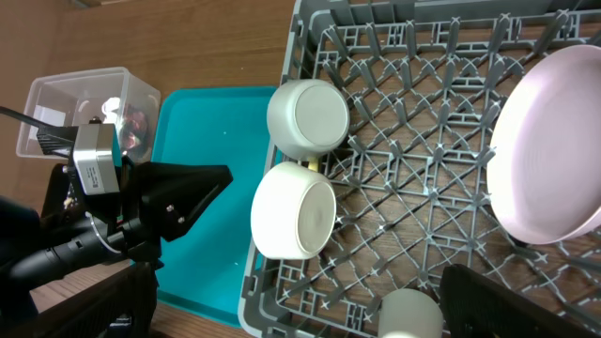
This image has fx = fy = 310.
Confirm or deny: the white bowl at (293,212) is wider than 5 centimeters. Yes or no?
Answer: yes
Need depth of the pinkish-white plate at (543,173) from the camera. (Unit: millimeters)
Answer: 307
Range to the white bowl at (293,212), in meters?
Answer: 0.342
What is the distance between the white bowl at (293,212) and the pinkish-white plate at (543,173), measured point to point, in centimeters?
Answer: 26.1
